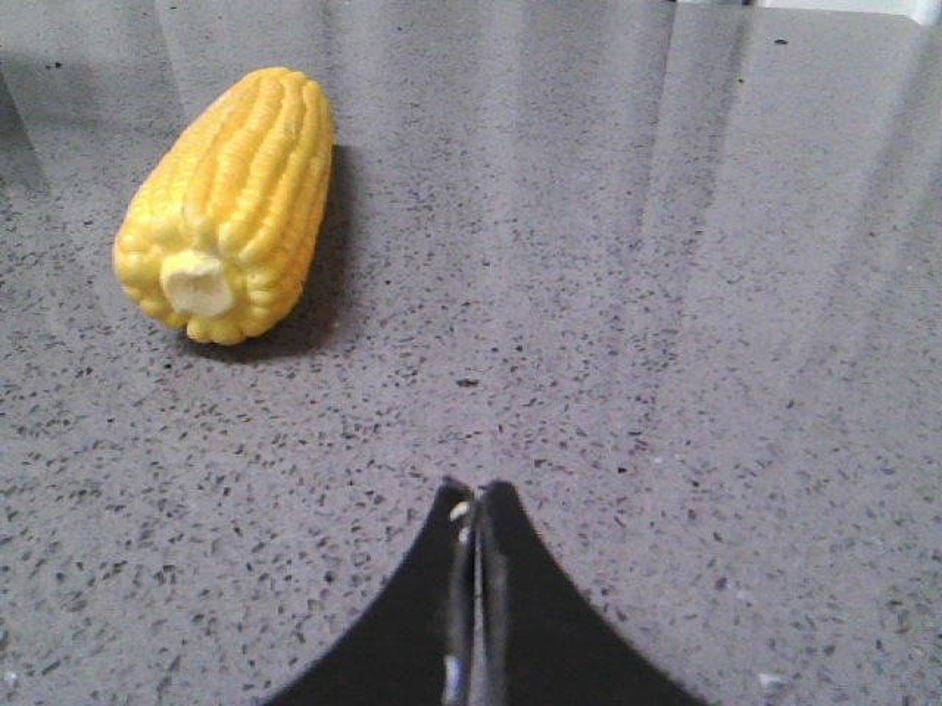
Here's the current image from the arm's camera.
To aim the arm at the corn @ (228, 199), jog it 7 cm to the left and 4 cm up.
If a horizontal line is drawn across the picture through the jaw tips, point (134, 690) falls below it.
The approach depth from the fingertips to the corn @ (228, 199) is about 10 cm.
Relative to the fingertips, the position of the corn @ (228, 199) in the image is higher.
